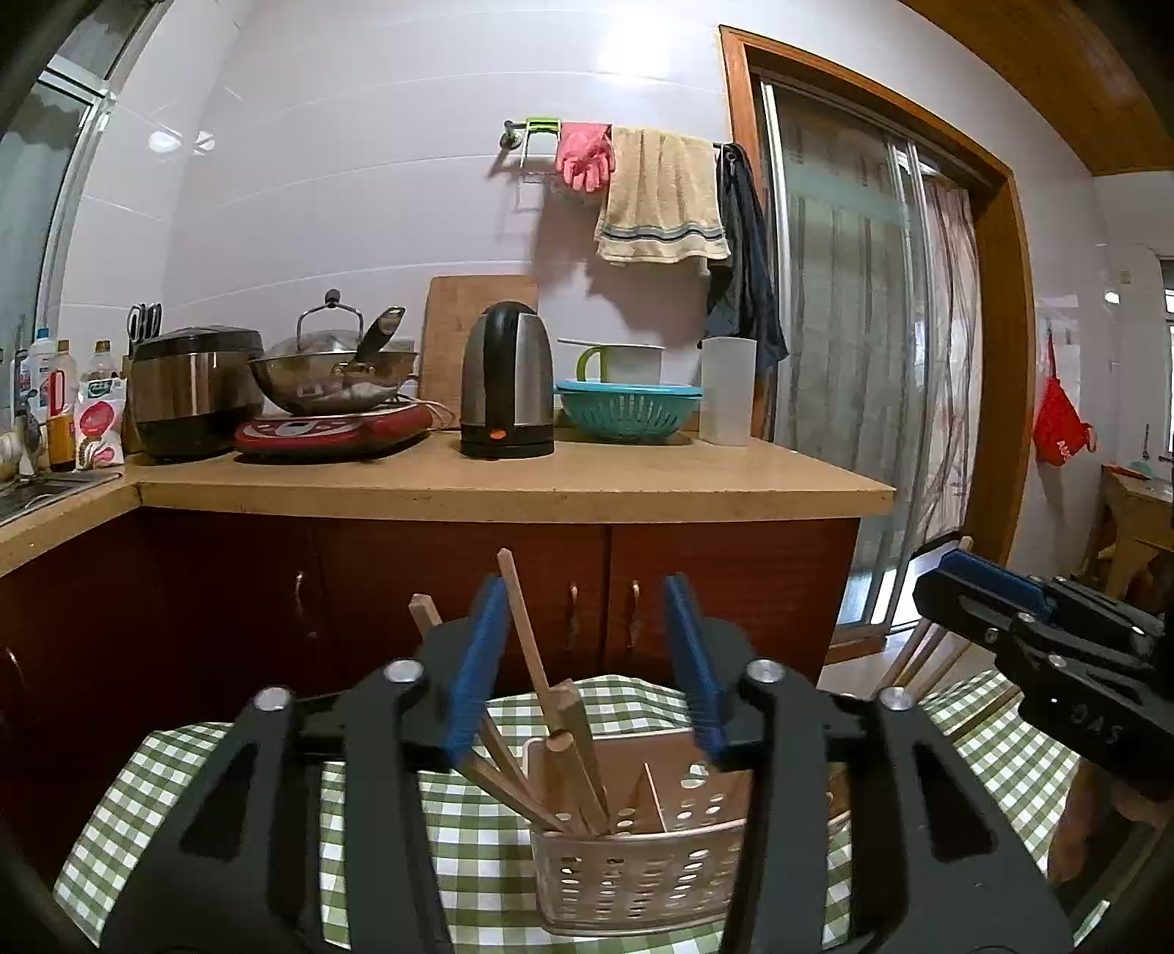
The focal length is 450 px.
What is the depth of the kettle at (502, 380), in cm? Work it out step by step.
Physical size ≈ 13.9 cm
Opposite edges: (460, 380), (552, 381)
Apparent size = sqrt((552 - 460)^2 + (381 - 380)^2) = 92 px
Distance from the camera = focal length * physical size / apparent size = 450 * 13.9 / 92 = 68.0 cm
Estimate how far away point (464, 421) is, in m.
0.663
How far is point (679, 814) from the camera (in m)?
0.209
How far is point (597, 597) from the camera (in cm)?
53.7
